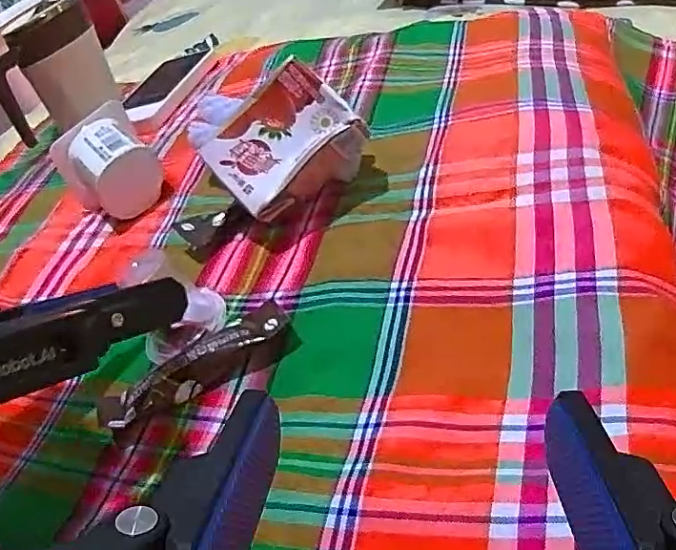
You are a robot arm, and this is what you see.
What's the distance to the spot at pixel (276, 29) from the camera position? Use millimeters.
865 mm.
Is the spot at pixel (383, 49) in excess of 900 mm from the lens? Write 1 for yes and 0 for no.
0
How far away does the spot at pixel (358, 338) sit from the point where this was shot? Use millimeters.
236 mm.
What is the distance between the camera and the spot at pixel (465, 443)? Use millimeters.
187 mm.
